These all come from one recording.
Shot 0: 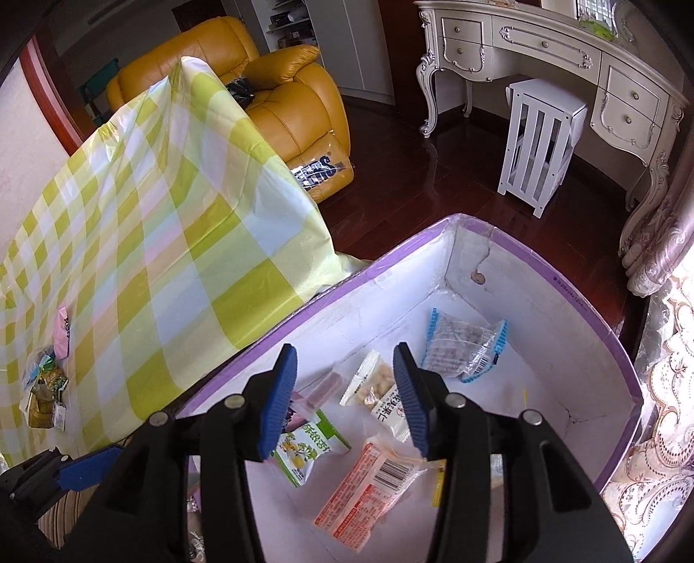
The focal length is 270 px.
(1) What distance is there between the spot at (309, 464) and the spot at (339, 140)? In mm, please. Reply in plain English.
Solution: Straight line: 1058 mm.
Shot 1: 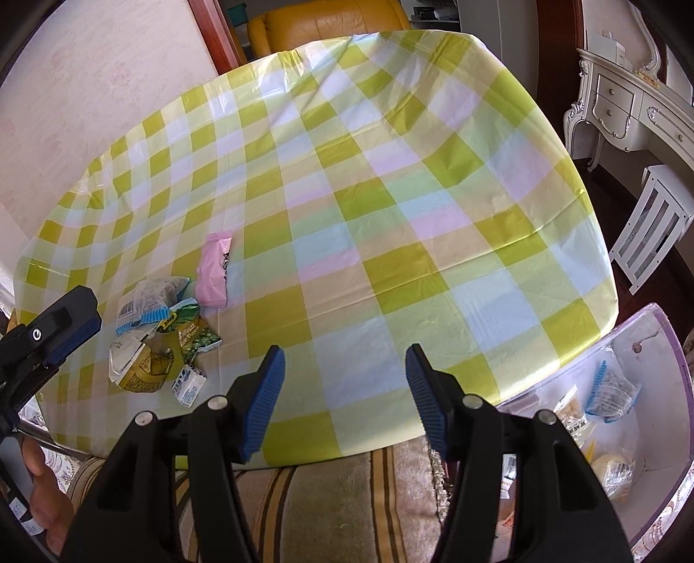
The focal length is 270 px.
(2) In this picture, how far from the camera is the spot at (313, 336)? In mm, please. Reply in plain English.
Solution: Somewhere near 204 mm.
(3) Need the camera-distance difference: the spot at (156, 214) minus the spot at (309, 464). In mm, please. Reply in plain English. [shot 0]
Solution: The gap is 69 mm.
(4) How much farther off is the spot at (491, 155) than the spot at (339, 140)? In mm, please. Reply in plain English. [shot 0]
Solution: My estimate is 161 mm.
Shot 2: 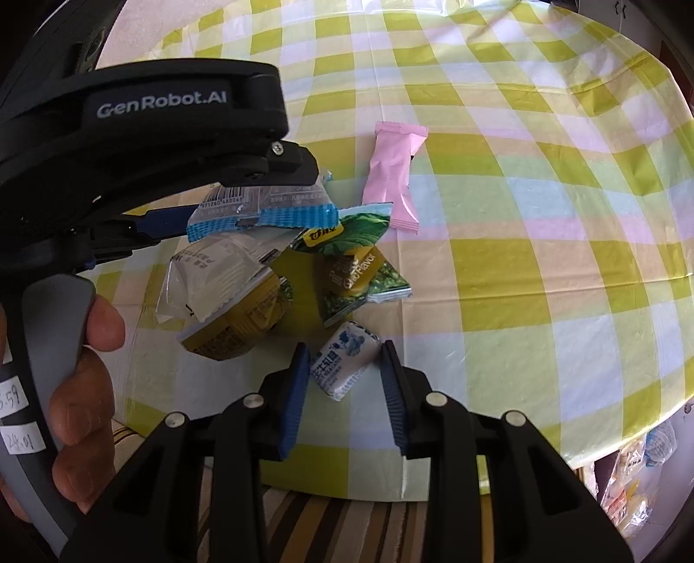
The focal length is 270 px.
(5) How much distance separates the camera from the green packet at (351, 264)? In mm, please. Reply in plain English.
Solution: About 116 mm from the camera.
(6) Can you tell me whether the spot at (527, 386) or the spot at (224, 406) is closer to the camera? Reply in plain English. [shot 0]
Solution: The spot at (224, 406) is nearer the lens.
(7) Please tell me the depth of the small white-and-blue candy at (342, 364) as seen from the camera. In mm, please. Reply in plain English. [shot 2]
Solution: The camera is 116 mm from the small white-and-blue candy at (342, 364).
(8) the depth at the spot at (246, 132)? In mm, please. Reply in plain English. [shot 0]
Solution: The camera is 191 mm from the spot at (246, 132).
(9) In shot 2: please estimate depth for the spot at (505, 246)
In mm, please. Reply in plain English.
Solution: Approximately 140 mm.
